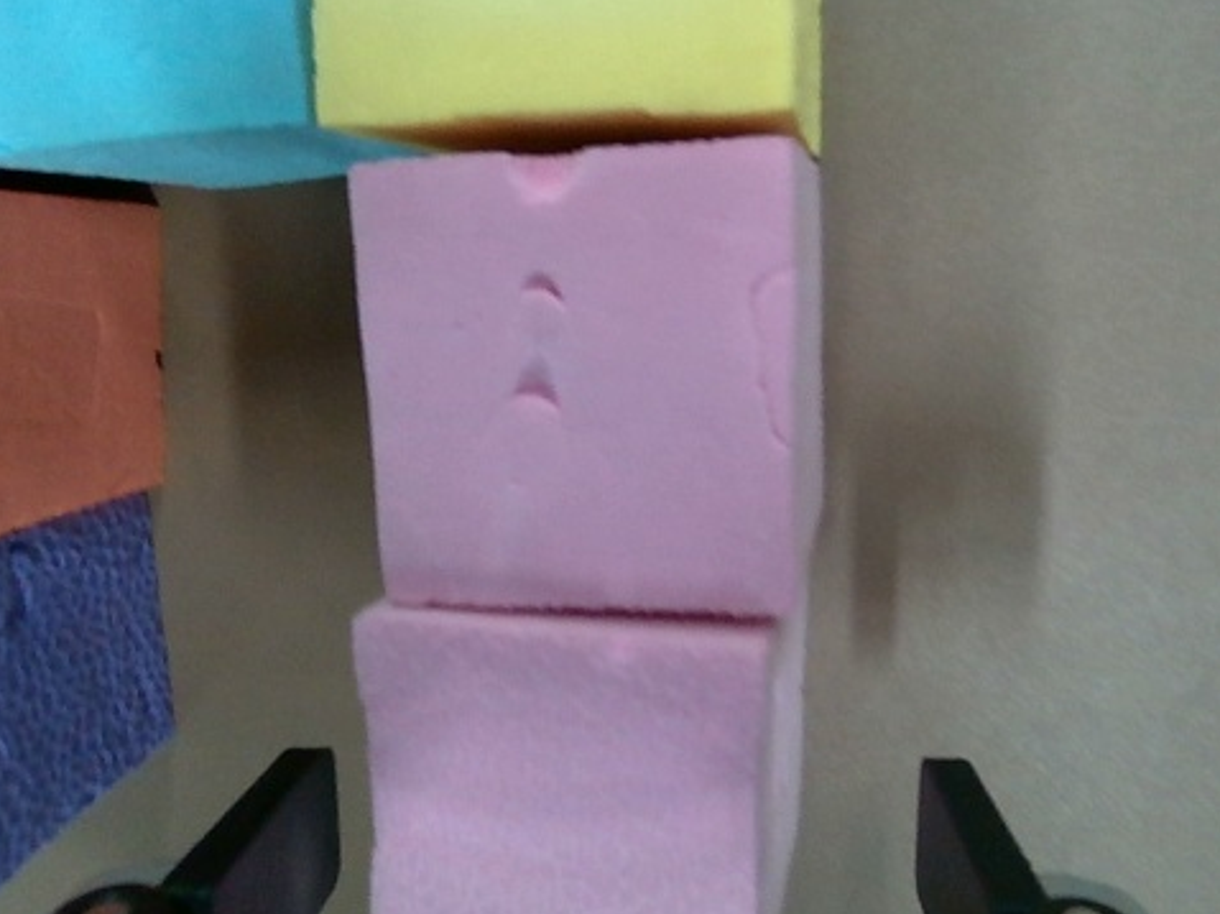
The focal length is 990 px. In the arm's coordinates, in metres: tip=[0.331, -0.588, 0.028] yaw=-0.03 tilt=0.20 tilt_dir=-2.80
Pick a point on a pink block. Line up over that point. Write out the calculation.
Pink block: pixel (575, 800)
Where the gripper would land: (630, 808)
Offset right in the picture ≈ 0.000 m
Offset up in the picture ≈ 0.017 m
Picture right, in the arm's axes = (cos(yaw), sin(yaw)) = (cos(-0.03), sin(-0.03)) = (1.000, -0.030)
Picture up, in the arm's axes = (-sin(yaw), cos(yaw)) = (0.030, 1.000)
Move = offset right × picture right + offset up × picture up = 0.000 × (1.000, -0.030) + 0.017 × (0.030, 1.000) = (0.001, 0.017) m
Goal = tip + move = (0.331, -0.588) + (0.001, 0.017) = (0.332, -0.571) m
Distance to move = √(0.001² + 0.017²) = 0.017 m
Lined up already (within 0.02 m)? 0.017 < 0.02, so yes
